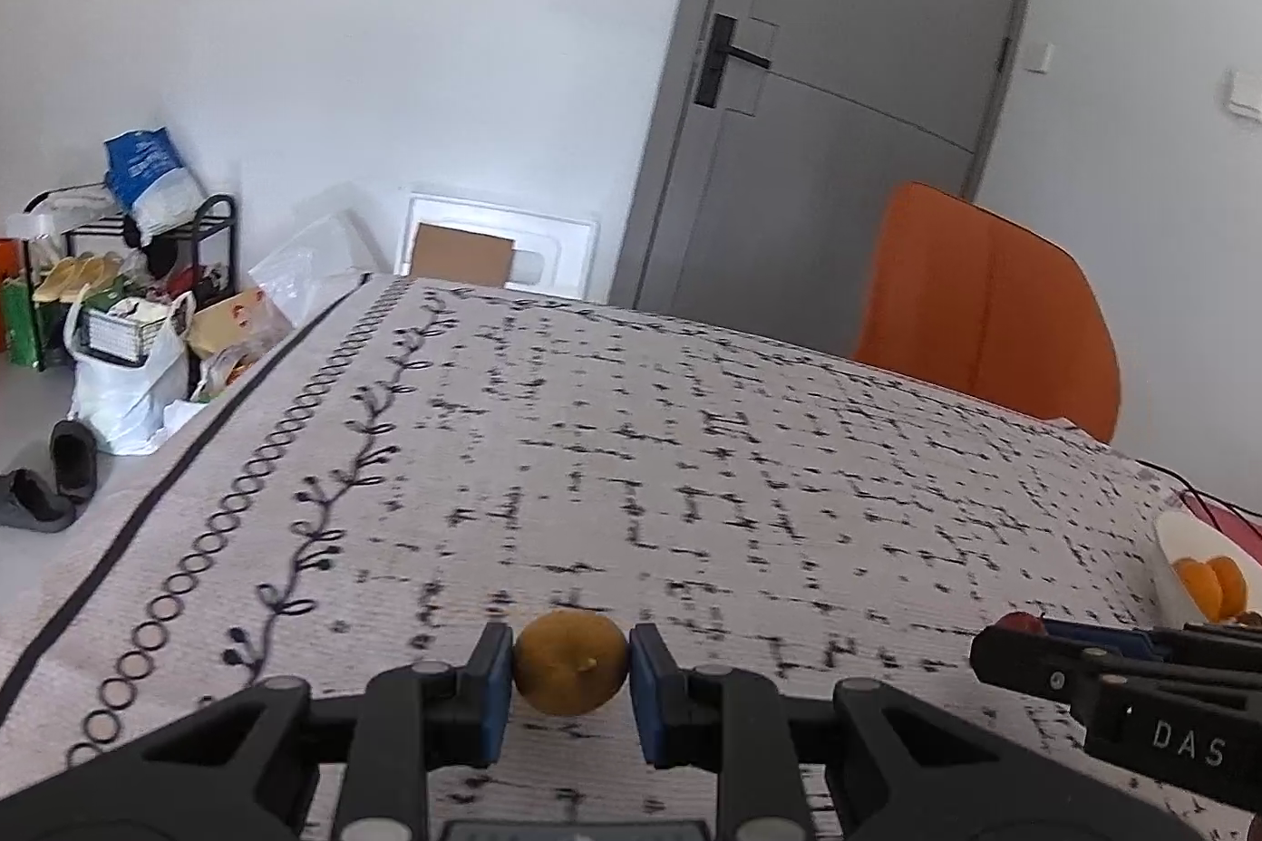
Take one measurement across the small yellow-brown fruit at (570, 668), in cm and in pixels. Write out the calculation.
Physical size ≈ 2.3 cm
Opposite edges: (570, 609), (570, 717)
Size in pixels = 717 - 609 = 108 px
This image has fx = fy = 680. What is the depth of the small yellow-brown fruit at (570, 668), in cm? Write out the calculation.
Depth = focal length · physical size / size in pixels = 680 · 2.3 / 108 = 14.5 cm
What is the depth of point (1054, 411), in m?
0.750
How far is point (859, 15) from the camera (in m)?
1.254
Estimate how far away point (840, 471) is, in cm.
32.1
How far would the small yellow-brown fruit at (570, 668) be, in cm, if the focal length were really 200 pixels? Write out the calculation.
Depth = focal length · physical size / size in pixels = 200 · 2.3 / 108 = 4.3 cm
